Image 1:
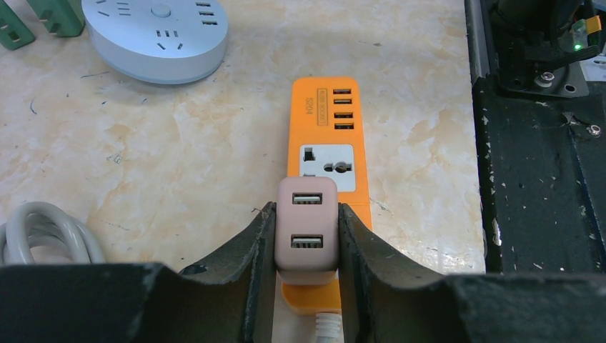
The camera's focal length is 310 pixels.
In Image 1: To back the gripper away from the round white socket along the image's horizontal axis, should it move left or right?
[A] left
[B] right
[B]
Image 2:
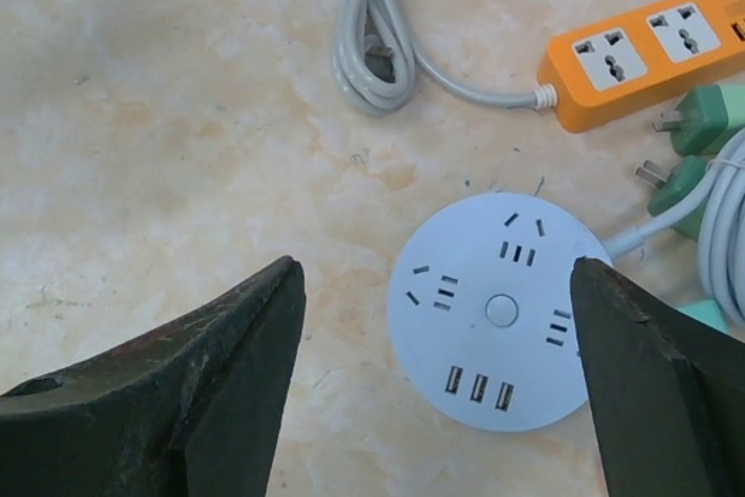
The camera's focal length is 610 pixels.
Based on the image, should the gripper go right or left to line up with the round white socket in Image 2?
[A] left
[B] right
[B]
